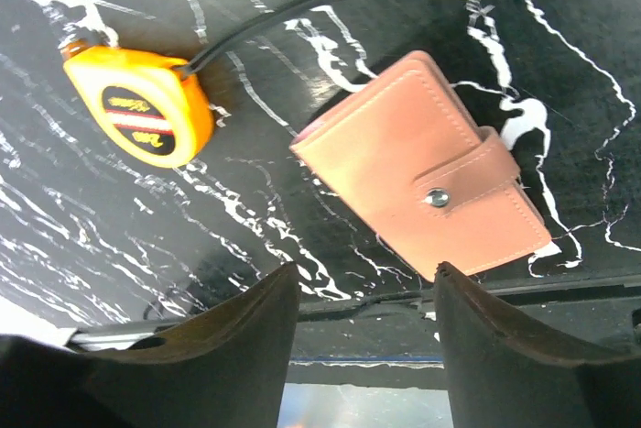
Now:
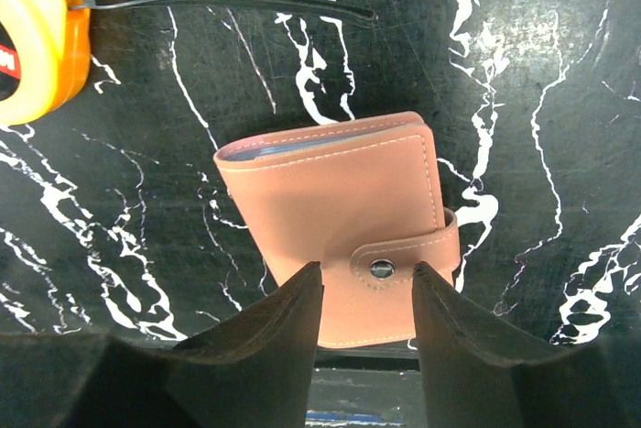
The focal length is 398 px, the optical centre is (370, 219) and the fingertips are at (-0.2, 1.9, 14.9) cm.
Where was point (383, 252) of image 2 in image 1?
[432, 182]
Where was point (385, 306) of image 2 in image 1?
[462, 232]
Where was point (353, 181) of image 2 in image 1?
[380, 129]
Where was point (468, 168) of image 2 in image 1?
[492, 80]
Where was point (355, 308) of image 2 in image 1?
[437, 240]
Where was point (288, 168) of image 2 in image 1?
[333, 133]
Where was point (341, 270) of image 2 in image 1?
[408, 208]
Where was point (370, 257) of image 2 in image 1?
[424, 189]
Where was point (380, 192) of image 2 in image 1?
[408, 129]
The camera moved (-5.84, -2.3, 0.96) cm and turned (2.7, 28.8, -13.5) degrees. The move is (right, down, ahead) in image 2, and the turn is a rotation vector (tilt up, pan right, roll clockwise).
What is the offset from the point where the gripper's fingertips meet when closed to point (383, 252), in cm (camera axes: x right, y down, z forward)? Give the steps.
In image 1: (432, 182)
Lens distortion: small
Without the rotation = (432, 182) rotated by (-2.7, -28.8, 13.5) degrees = (233, 191)
Parallax in x = 233 - 383 = -150 px
Pixels from centre = 233 - 370 = -137 px
Depth = (focal length · move right - pixels from centre · move ahead) / parallax = (398 · (-5.84) - (-137) · 0.96) / (-150) = (-2324.32 - (-131.52)) / (-150) = -2192.8 / (-150) = 14.6 cm
Right of the camera = (x - centre x) · depth / focal length = (383 - 370) · 14.6 / 398 = 0.5 cm
Down from the camera = (y - centre y) · depth / focal length = (252 - 219) · 14.6 / 398 = 1.2 cm
Offset = (right, down, depth) - fingertips = (0.5, 1.2, 14.6) - (-0.2, 1.9, 14.9) = (0.7, -0.7, -0.3) cm
Between the fingers? yes
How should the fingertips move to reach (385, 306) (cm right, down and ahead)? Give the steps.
In image 1: (462, 232)
Lens distortion: small
Without the rotation = (462, 232) rotated by (-2.7, -28.8, 13.5) degrees = (251, 249)
Parallax in x = 251 - 385 = -134 px
Pixels from centre = 251 - 370 = -119 px
Depth = (focal length · move right - pixels from centre · move ahead) / parallax = (398 · (-5.84) - (-119) · 0.96) / (-134) = (-2324.32 - (-114.24)) / (-134) = -2210.08 / (-134) = 16.5 cm
Right of the camera = (x - centre x) · depth / focal length = (385 - 370) · 16.5 / 398 = 0.6 cm
Down from the camera = (y - centre y) · depth / focal length = (306 - 219) · 16.5 / 398 = 3.6 cm
Offset = (right, down, depth) - fingertips = (0.6, 3.6, 16.5) - (-0.2, 1.9, 14.9) = (0.8, 1.7, 1.6) cm
Between the fingers? no
